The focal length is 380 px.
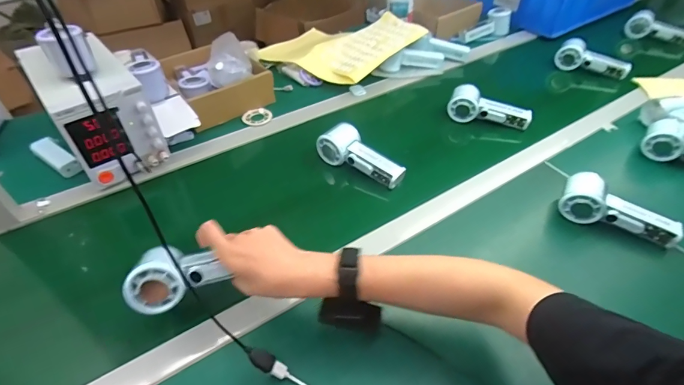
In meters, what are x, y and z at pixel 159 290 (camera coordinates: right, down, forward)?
(-0.196, 0.105, 0.408)

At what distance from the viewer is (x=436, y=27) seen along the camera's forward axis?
1.072 m

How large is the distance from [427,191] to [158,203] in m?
0.667

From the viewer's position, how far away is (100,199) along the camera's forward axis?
64.1cm

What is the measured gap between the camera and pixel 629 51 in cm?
126.9

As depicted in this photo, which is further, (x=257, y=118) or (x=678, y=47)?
(x=678, y=47)

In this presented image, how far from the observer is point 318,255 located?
0.419 m

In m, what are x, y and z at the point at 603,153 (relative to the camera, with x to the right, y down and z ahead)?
(0.565, -0.084, 0.822)

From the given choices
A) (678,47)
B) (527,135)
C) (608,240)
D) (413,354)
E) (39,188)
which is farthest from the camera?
(678,47)

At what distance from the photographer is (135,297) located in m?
0.402

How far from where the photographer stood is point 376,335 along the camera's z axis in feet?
1.426

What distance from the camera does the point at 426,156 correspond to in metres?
1.002

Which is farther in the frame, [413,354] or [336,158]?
[336,158]

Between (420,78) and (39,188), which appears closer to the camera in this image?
(39,188)

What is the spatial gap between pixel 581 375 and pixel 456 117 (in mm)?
569

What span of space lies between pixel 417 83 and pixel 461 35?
0.237 m

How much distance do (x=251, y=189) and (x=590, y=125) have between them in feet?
2.999

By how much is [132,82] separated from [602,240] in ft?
2.487

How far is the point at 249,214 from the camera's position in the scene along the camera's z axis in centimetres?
90.1

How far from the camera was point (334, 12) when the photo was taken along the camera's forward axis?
215.4cm

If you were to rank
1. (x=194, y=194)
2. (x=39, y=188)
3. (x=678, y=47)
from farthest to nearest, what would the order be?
(x=678, y=47) → (x=194, y=194) → (x=39, y=188)

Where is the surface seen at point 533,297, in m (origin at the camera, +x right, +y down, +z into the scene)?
(0.177, 0.098, 0.353)

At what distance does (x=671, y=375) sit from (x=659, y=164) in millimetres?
666
